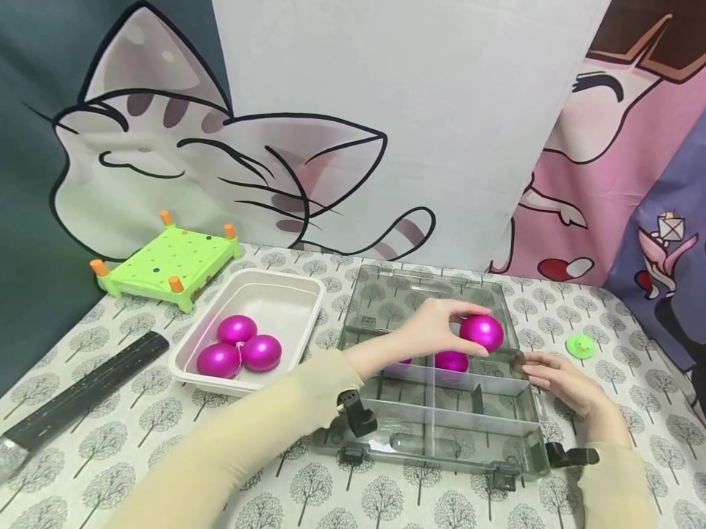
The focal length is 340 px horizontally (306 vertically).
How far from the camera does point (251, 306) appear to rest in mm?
668

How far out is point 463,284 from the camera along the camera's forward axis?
0.710 meters

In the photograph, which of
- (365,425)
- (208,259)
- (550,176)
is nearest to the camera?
(365,425)

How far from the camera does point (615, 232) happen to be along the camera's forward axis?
0.599m

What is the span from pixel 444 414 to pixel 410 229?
38.2cm

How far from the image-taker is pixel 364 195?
2.132 feet

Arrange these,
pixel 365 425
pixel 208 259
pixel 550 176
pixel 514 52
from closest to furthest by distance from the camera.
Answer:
1. pixel 365 425
2. pixel 514 52
3. pixel 550 176
4. pixel 208 259

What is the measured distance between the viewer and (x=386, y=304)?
66.1cm

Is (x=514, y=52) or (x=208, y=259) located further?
(x=208, y=259)

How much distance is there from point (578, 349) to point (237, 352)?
1.846 ft

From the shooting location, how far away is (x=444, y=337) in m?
0.401

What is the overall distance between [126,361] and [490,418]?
52.5 centimetres

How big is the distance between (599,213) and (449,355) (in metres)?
0.403

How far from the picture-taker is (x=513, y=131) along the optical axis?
513mm

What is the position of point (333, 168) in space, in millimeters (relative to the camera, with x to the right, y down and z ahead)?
(-33, -190, 621)

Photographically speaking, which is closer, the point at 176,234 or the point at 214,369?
the point at 214,369

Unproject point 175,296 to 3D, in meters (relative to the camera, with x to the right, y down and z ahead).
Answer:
(-0.289, 0.058, 0.603)

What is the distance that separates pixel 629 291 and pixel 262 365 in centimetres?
72.5

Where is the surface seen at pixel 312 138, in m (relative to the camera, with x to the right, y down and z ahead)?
(-0.064, -0.231, 0.579)

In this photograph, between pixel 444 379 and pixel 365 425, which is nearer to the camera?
pixel 365 425

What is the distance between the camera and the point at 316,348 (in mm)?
585

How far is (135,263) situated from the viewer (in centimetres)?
64.1

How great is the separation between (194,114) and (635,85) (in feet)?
2.215
